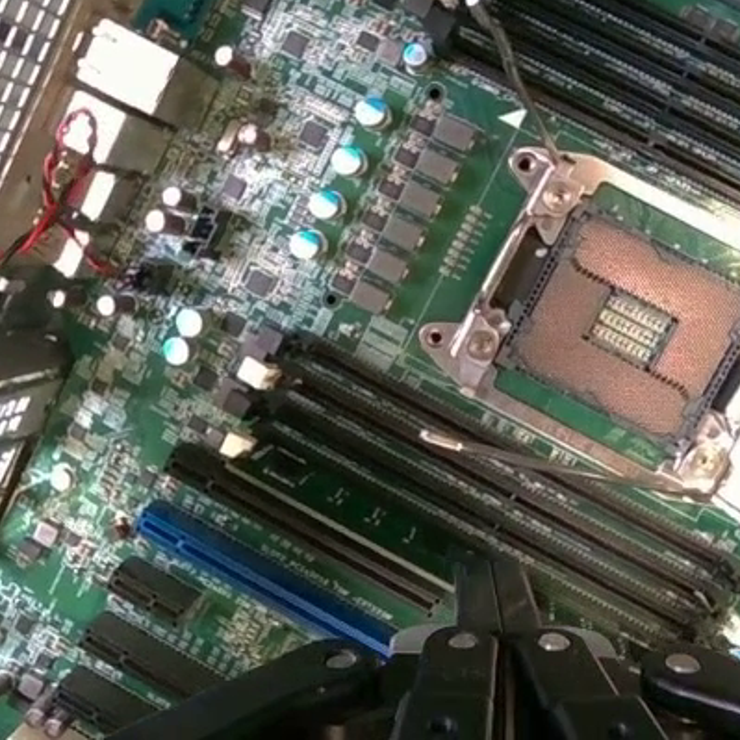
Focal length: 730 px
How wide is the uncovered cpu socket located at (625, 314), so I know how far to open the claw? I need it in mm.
~60mm

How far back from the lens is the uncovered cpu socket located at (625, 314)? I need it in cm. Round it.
~21cm

